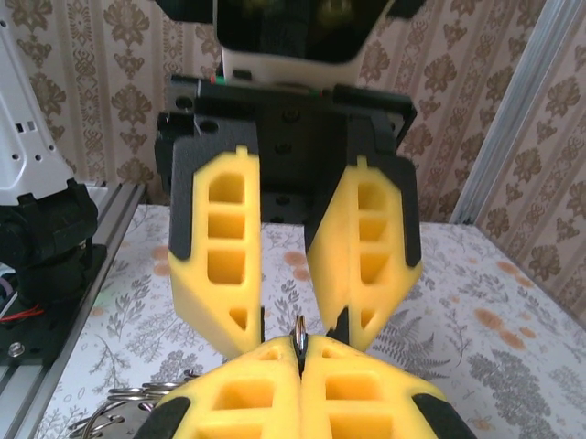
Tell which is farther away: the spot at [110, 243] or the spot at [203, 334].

the spot at [110, 243]

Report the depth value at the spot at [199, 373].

about 37.9 centimetres

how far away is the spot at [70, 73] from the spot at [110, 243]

about 30.1 centimetres

